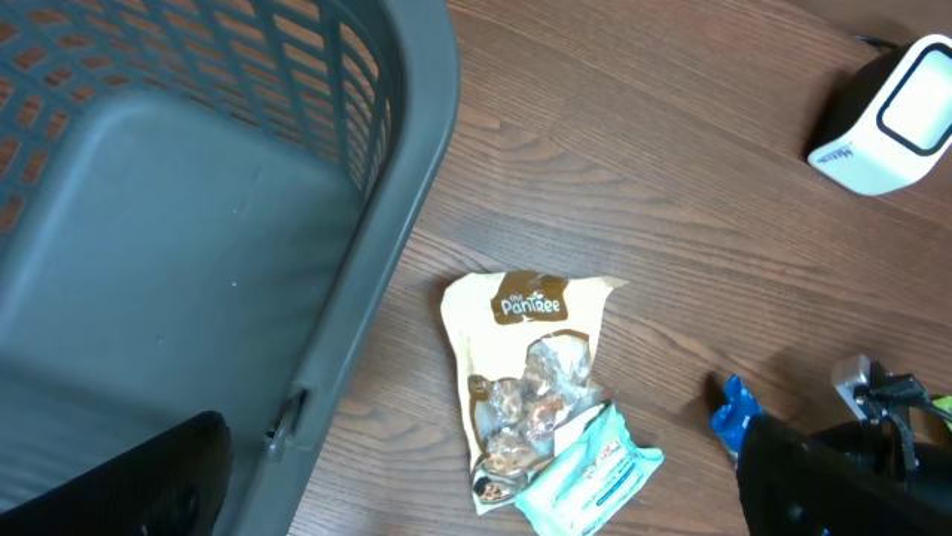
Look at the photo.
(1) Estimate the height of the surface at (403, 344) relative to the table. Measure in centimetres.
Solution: 0.0
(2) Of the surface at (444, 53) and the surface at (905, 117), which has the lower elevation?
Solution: surface at (905, 117)
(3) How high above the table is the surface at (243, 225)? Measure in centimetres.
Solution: 2.4
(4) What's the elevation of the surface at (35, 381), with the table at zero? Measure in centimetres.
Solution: 2.5
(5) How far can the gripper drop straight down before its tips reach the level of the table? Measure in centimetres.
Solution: 33.9
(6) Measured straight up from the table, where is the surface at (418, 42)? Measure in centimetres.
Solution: 28.0
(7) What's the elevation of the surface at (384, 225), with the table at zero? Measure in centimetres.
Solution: 28.0
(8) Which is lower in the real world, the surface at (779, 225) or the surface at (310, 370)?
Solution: surface at (779, 225)
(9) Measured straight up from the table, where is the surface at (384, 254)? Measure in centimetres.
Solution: 27.9
